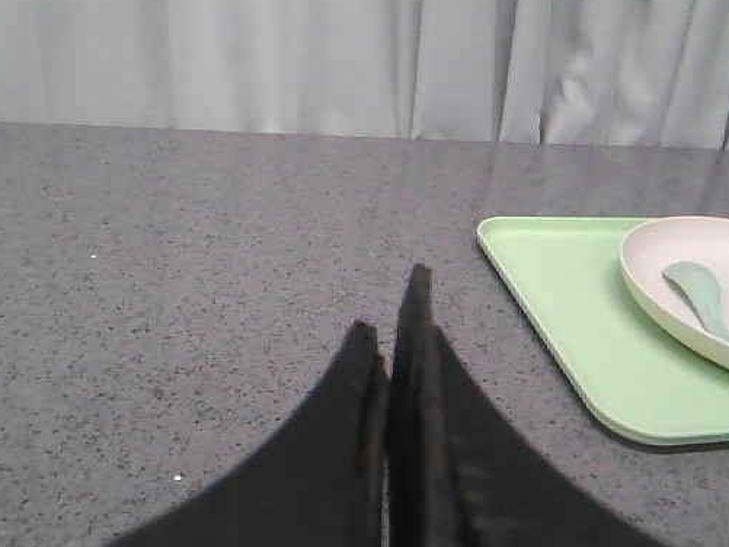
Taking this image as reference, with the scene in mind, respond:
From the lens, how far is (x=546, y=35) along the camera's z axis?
2.577 feet

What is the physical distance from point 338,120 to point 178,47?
18.6cm

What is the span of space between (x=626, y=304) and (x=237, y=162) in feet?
1.291

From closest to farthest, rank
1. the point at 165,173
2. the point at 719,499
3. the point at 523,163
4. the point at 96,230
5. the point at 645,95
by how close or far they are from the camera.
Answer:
the point at 719,499
the point at 96,230
the point at 165,173
the point at 523,163
the point at 645,95

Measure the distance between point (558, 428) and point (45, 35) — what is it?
0.606 meters

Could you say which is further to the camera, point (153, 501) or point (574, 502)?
point (153, 501)

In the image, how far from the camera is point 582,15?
31.32 inches

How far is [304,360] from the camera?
1.428 feet

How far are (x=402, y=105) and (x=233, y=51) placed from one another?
196 millimetres

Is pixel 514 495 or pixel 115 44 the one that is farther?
pixel 115 44

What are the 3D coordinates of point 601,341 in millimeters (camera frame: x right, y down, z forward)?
(158, 45, 474)

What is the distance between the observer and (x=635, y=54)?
2.724 feet

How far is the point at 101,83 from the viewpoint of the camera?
0.736 metres

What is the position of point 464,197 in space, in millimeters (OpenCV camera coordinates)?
(97, -73, 680)

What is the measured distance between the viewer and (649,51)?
32.49 inches

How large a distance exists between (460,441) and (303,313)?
0.404m

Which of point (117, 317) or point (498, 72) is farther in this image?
point (498, 72)

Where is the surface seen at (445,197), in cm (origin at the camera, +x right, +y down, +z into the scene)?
(7.8, -7.3, 67.6)

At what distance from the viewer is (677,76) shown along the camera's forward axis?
0.845 meters

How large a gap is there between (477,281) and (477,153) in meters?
0.304

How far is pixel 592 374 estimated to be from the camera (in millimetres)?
440

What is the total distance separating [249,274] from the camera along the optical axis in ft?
1.701

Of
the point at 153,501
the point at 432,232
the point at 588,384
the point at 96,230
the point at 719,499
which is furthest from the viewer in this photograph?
the point at 432,232
